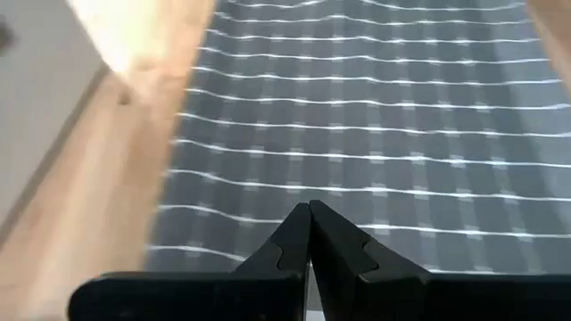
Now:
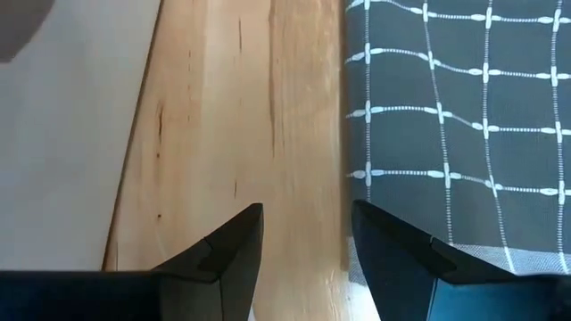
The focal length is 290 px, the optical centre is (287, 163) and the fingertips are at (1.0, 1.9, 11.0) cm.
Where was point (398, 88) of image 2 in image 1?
[189, 193]
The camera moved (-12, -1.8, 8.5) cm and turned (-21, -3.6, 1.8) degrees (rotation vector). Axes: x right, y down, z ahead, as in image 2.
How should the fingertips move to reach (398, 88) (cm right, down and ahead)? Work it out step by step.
Same point in image 1: (189, 193)
Lens distortion: small
Corrected for the turn = (189, 193) rotated by (21, 3.6, -1.8) degrees = (206, 88)
Parallax in x = 206 − 398 = -192 px
Pixels from centre = 206 − 287 = -81 px
Depth = (focal length × move right − pixels from centre × move ahead) ÷ parallax = (290 × (-12) − (-81) × 8.5) ÷ (-192) = (-3480 − (-688.5)) ÷ (-192) = -2791.5 ÷ (-192) = 14.5 cm
Right of the camera = (x − centre x) × depth ÷ focal length = (398 − 287) × 14.5 ÷ 290 = 5.5 cm
Down from the camera = (y − centre y) × depth ÷ focal length = (88 − 163) × 14.5 ÷ 290 = -3.8 cm
From the fingertips = (right, down, depth) − fingertips = (5.5, -3.8, 14.5) − (1.0, 1.9, 11.0) = (4.5, -5.7, 3.5) cm
Would closing now pinch that exact spot? no
